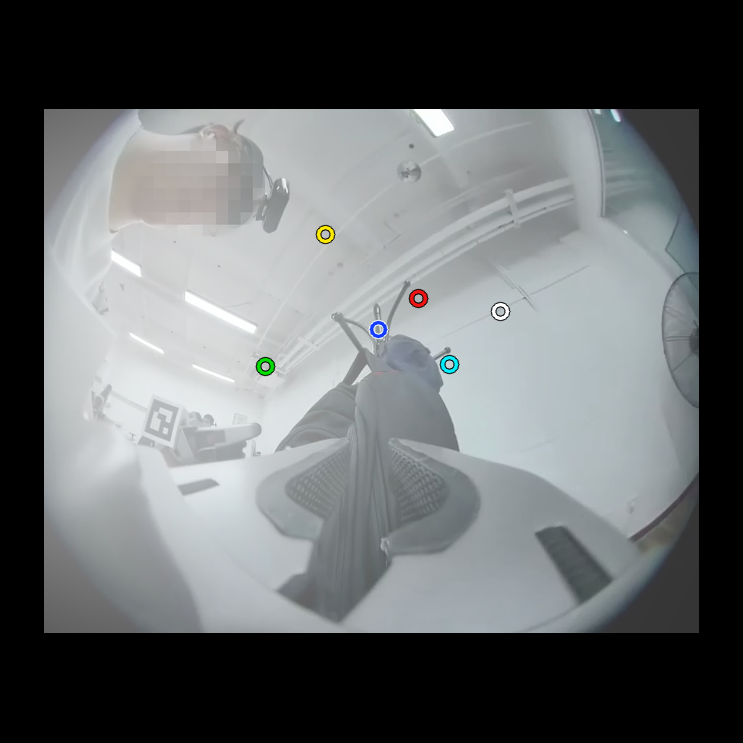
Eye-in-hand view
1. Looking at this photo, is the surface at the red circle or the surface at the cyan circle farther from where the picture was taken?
surface at the red circle
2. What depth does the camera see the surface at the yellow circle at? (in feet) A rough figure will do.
6
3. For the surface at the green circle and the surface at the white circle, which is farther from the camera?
surface at the green circle
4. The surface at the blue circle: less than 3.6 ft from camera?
yes
